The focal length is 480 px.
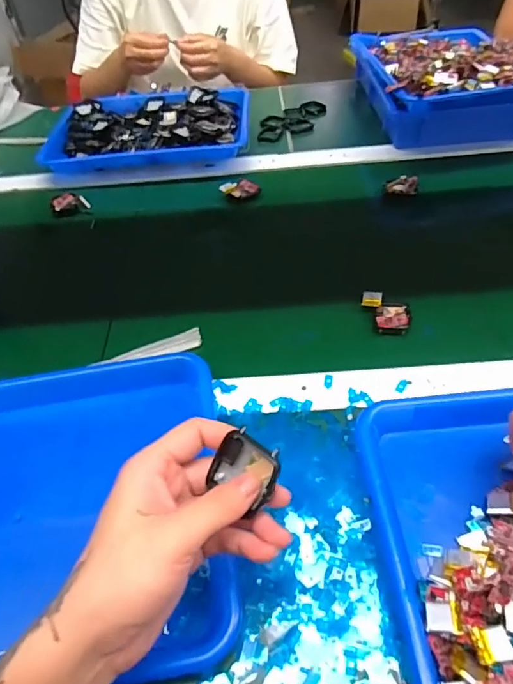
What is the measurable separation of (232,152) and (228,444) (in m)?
0.565

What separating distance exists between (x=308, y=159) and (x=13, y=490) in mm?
596

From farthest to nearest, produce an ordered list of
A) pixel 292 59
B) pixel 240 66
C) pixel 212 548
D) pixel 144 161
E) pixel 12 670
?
1. pixel 292 59
2. pixel 240 66
3. pixel 144 161
4. pixel 212 548
5. pixel 12 670

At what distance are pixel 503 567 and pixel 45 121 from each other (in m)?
0.990

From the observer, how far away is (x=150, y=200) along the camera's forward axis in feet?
2.262

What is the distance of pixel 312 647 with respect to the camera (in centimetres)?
32.1

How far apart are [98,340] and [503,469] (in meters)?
0.401

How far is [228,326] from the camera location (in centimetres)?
52.4

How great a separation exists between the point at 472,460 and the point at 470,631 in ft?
0.418

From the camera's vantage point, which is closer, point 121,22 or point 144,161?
point 144,161

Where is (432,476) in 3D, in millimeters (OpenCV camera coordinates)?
(140, 107, 388)

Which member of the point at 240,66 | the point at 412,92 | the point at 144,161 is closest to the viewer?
the point at 412,92

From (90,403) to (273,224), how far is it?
1.293 ft

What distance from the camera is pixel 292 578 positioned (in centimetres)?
34.6

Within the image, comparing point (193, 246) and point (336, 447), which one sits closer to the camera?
point (336, 447)

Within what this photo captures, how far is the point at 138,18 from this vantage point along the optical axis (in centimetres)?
94.5

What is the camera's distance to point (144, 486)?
257 mm

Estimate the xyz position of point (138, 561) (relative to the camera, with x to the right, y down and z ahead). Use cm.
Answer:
(-5.7, 10.5, 23.2)

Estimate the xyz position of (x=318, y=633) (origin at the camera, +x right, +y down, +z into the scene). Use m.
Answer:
(0.041, 0.193, 0.325)

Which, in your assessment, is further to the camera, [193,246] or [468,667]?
[193,246]

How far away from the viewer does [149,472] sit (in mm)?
263

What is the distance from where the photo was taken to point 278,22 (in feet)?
3.178

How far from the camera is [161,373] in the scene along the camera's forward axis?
44.4 cm
